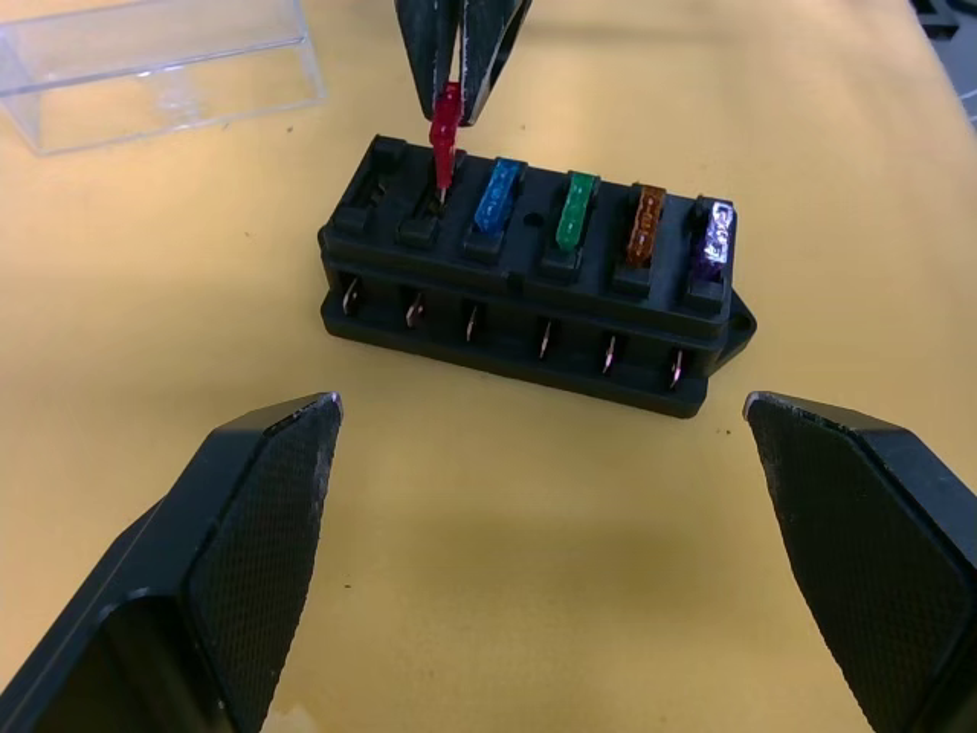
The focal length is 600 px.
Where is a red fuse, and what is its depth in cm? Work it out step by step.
Pixel: (446, 135)
Edges: (437, 189), (449, 81)
Apparent size = sqrt((449 - 437)**2 + (189 - 81)**2) = 109 px
Real size ~ 2.5 cm
Distance = focal length * real size / apparent size = 600 * 2.5 / 109 = 13.8 cm
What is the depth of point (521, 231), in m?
0.143
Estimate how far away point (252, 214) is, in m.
0.185
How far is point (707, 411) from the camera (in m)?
0.149
